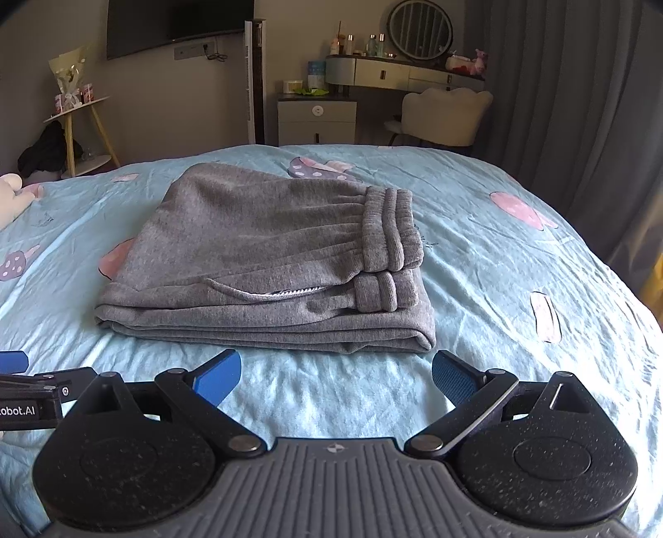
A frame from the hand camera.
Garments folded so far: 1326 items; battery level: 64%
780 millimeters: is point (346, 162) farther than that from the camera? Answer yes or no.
No
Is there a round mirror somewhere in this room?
Yes, there is a round mirror at the back of the room.
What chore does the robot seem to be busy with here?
Folding clothes
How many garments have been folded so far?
1326 items
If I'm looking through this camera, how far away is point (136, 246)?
About 276 millimeters
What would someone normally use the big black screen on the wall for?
Watching shows or movies
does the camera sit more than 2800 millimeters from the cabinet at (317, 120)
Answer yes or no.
No
